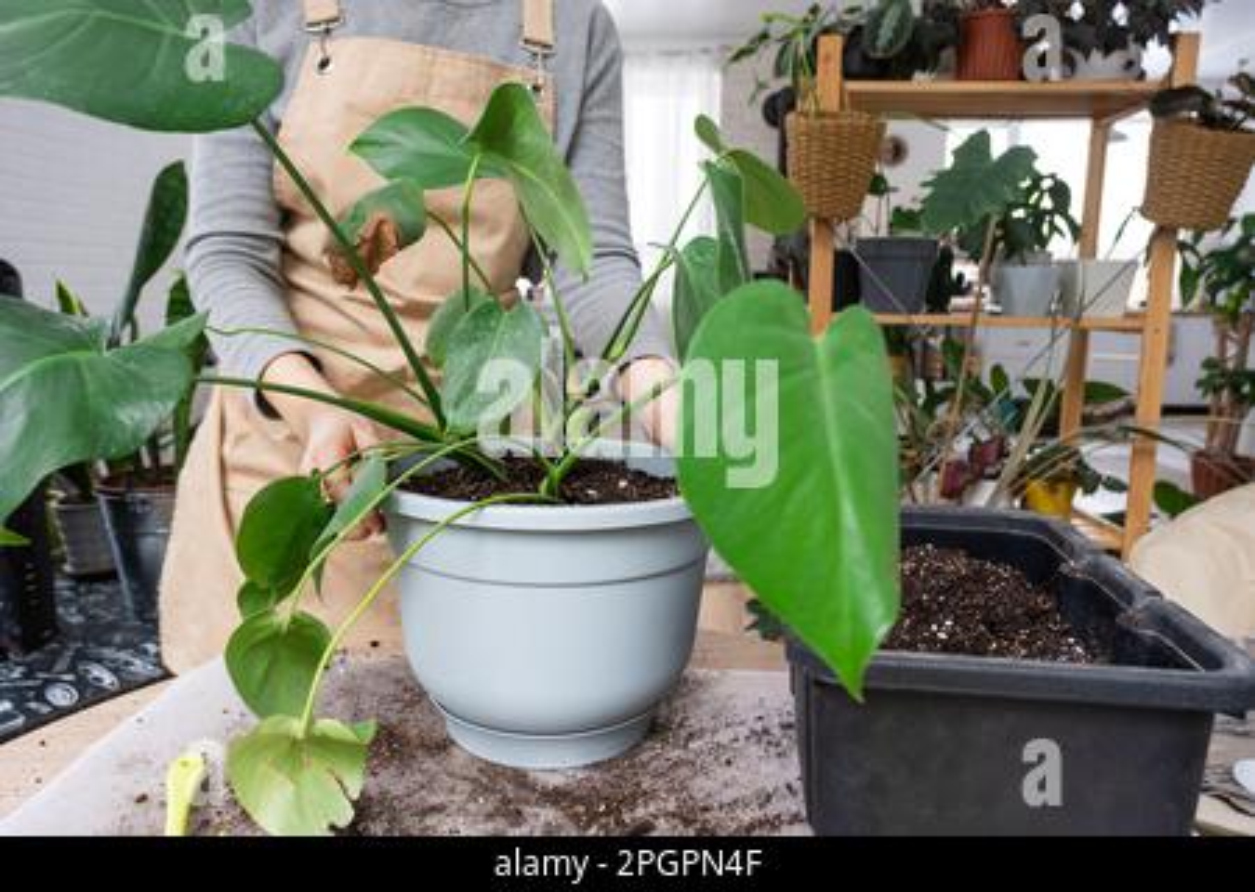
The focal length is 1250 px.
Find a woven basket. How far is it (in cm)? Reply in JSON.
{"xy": [835, 160], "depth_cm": 216.9}
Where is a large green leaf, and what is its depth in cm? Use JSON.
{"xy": [810, 475], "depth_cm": 72.4}
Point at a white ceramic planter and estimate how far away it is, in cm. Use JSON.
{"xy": [550, 620], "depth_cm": 91.7}
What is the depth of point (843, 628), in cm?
70.0
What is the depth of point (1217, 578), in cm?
152.0
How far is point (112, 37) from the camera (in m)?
0.830
